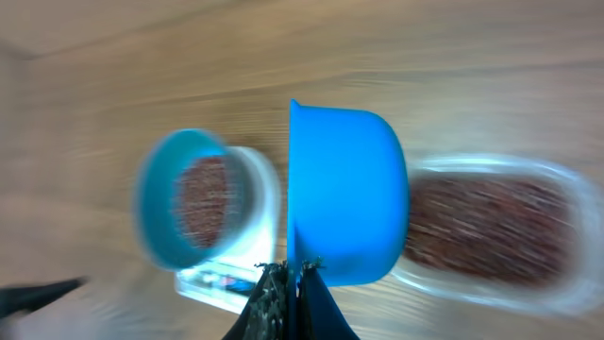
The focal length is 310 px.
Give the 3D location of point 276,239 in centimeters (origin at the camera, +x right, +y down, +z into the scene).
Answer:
(-3.0, 9.4, 40.7)

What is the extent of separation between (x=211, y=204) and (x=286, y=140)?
0.132 m

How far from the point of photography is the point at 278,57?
1.492ft

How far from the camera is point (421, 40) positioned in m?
0.363

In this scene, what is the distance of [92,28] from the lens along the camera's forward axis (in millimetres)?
656

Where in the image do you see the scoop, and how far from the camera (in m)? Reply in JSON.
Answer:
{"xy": [344, 208], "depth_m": 0.103}

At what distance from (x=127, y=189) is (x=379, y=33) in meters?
0.505

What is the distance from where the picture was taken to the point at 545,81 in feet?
0.989

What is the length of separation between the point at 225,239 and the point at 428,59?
0.309m

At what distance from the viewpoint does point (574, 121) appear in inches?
11.28

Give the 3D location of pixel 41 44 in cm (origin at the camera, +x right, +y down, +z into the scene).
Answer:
(-64.5, -30.8, 75.7)

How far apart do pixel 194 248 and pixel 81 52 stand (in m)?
0.638

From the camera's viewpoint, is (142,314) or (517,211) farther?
(142,314)

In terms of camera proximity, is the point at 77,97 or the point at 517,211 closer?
the point at 517,211

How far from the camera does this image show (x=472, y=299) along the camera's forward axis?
0.301 m

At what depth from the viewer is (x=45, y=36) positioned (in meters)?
0.712

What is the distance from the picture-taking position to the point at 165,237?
1.305 ft

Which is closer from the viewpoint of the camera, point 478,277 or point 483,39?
point 478,277
